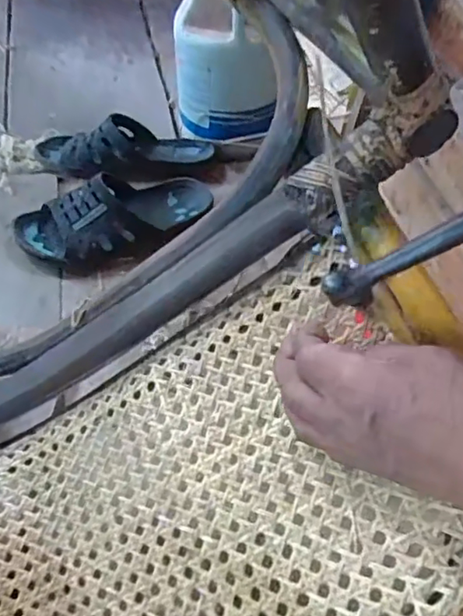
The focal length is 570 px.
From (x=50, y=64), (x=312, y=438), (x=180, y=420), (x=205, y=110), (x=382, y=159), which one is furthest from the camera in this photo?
(x=50, y=64)

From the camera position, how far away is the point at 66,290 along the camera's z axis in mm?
664

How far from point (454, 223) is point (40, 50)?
2.988ft

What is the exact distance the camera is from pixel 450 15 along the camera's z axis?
22.27 inches

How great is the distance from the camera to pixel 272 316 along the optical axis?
37.7 cm

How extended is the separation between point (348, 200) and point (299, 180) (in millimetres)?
33

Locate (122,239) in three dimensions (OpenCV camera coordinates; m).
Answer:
(-0.130, -0.081, 0.683)

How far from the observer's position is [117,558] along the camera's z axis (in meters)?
0.371

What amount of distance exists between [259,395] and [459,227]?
0.155 metres

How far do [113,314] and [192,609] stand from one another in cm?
19.8

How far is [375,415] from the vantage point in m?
0.266

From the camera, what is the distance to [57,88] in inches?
37.01

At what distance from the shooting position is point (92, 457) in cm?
40.2

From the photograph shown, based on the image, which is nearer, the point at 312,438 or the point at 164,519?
the point at 312,438

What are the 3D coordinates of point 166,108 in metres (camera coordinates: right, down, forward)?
(-0.105, -0.322, 0.921)

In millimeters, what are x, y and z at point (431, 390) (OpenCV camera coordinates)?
(89, 37, 259)

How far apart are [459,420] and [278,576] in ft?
0.487

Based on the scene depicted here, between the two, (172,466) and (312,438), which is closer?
(312,438)

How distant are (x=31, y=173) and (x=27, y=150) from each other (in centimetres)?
4.5

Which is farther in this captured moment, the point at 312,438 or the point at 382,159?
the point at 382,159

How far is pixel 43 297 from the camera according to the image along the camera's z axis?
0.645 metres

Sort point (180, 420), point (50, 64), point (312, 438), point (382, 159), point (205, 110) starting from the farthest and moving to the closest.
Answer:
point (50, 64) → point (205, 110) → point (180, 420) → point (382, 159) → point (312, 438)

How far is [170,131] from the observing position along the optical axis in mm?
891
